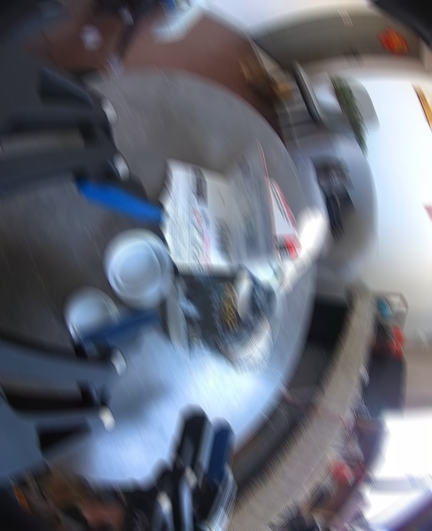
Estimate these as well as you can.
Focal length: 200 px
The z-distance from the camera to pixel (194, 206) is 0.134 m.
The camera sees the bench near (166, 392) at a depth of 0.141 m.
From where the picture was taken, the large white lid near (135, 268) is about 0.120 m away.
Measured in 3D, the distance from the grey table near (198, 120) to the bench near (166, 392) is 0.231 m.
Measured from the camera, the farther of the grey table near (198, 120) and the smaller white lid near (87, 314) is the grey table.
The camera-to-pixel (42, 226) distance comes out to 0.077 m.
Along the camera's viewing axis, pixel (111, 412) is 0.063 m out.
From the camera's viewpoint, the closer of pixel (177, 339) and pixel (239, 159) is pixel (177, 339).
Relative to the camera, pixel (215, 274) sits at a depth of 0.141 m.
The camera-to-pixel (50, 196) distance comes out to 0.078 m.
